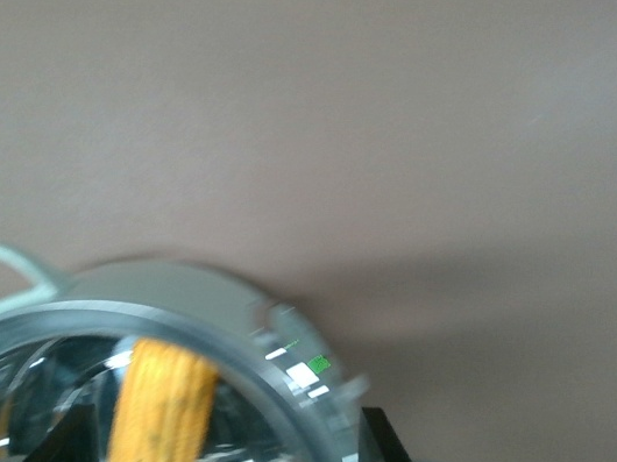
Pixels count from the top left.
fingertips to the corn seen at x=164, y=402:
9 centimeters
